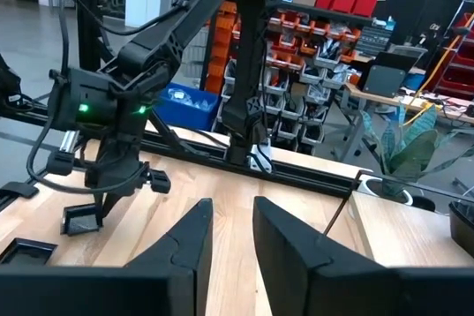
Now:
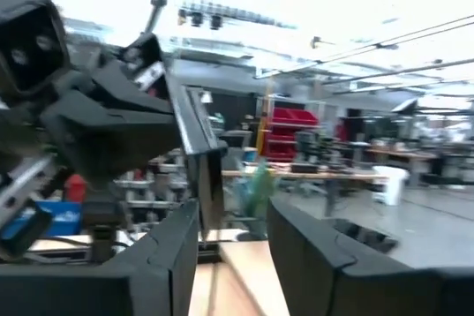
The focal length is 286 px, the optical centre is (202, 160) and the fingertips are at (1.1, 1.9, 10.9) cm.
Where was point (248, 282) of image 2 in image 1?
[367, 231]
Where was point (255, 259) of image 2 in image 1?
[380, 216]
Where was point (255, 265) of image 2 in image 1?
[378, 221]
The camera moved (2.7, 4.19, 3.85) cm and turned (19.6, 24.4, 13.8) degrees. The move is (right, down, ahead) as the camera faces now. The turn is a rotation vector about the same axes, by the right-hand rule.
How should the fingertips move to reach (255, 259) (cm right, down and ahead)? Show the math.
Same point in image 1: (380, 216)
Lens distortion: small, but the parallax is too slight for a reliable depth
Estimated depth ~ 35.2 cm
Right of the camera = (x - centre x) * depth / focal length = (255 - 202) * 35.2 / 286 = 6.5 cm
Down from the camera = (y - centre y) * depth / focal length = (259 - 160) * 35.2 / 286 = 12.2 cm
Offset = (right, down, depth) - fingertips = (6.5, 12.2, 35.2) - (1.1, 1.9, 10.9) = (5.4, 10.3, 24.3) cm
Would closing now pinch that exact spot? no
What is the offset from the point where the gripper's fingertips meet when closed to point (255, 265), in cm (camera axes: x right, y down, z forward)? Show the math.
Same point in image 1: (378, 221)
Lens distortion: small
Corrected for the turn = (378, 221) rotated by (-19.6, -24.4, -13.8) degrees = (268, 286)
Shift in y = 286 - 265 = 21 px
Pixels from centre = 286 - 160 = 126 px
Depth = (focal length * move down - pixels from centre * move ahead) / shift = (286 * 4.19 - 126 * 3.85) / 21 = (1198.34 - 485.1) / 21 = 713.24 / 21 = 34.0 cm
Right of the camera ~ 6.4 cm
Down from the camera ~ 12.6 cm
Offset = (right, down, depth) - fingertips = (6.4, 12.6, 34.0) - (1.1, 1.9, 10.9) = (5.3, 10.7, 23.1) cm
Would closing now pinch that exact spot? no
